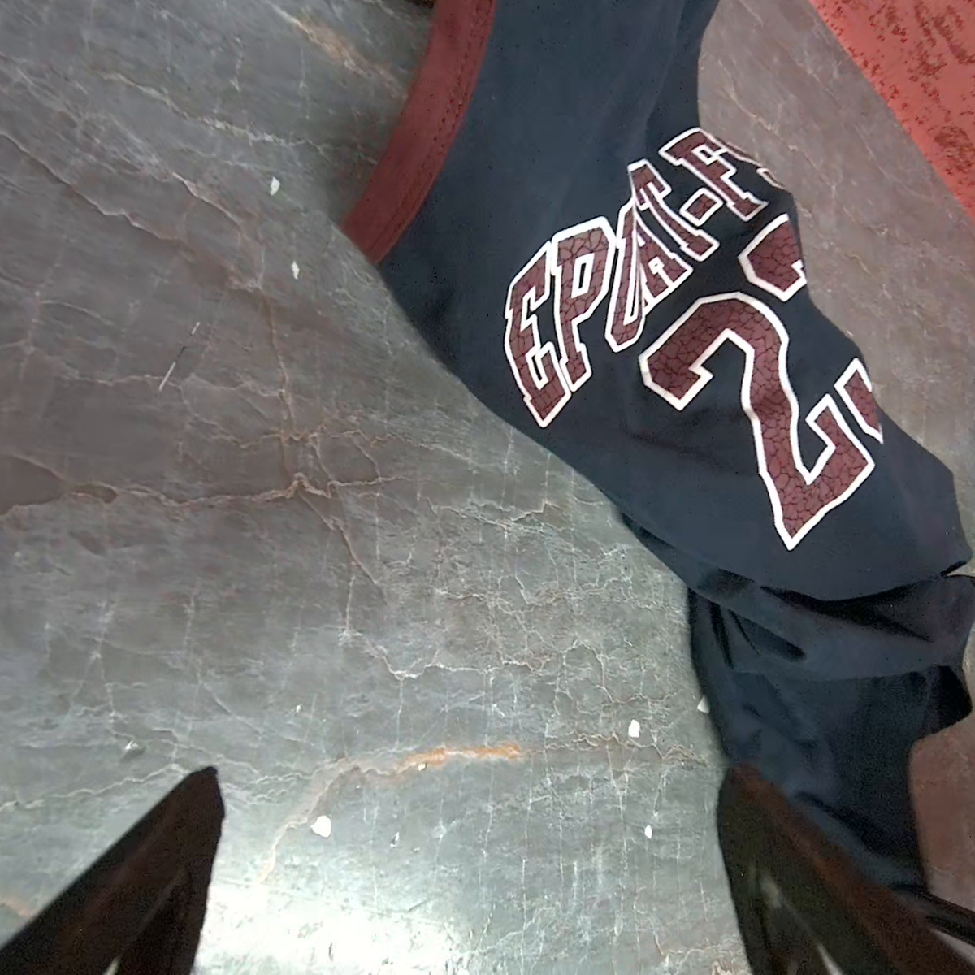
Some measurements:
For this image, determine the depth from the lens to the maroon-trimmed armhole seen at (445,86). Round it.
About 18 cm
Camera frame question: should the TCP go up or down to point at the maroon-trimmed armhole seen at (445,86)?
Up
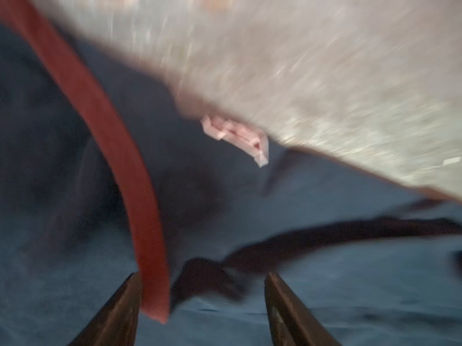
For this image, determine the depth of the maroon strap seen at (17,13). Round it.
About 12 cm
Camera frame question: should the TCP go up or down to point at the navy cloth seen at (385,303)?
Down
